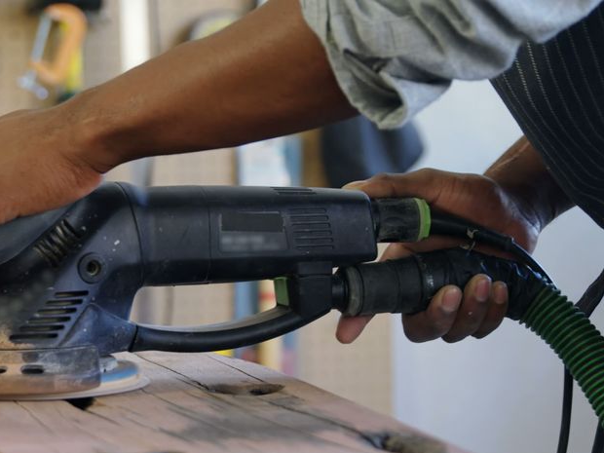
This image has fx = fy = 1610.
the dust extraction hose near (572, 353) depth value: 43 in.
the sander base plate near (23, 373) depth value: 40 in.
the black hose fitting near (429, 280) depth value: 44 in.
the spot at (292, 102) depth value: 36 in.
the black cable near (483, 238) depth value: 45 in.
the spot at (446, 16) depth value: 34 in.
